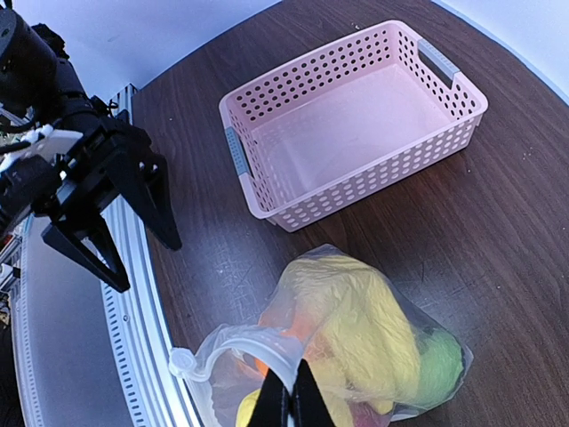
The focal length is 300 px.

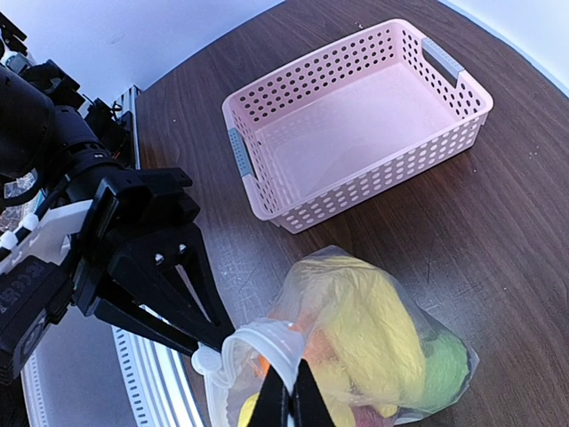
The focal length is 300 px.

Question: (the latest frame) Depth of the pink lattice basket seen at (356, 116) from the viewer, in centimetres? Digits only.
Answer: 41.5

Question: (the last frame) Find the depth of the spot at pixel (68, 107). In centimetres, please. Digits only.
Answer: 16.5

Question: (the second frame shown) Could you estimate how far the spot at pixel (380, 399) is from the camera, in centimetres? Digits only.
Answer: 18.4

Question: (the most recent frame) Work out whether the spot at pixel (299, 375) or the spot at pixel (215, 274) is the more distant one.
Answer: spot at pixel (215, 274)

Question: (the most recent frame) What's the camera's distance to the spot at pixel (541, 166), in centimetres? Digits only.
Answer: 29.3

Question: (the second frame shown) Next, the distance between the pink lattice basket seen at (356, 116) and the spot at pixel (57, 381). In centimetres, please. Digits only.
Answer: 76.0

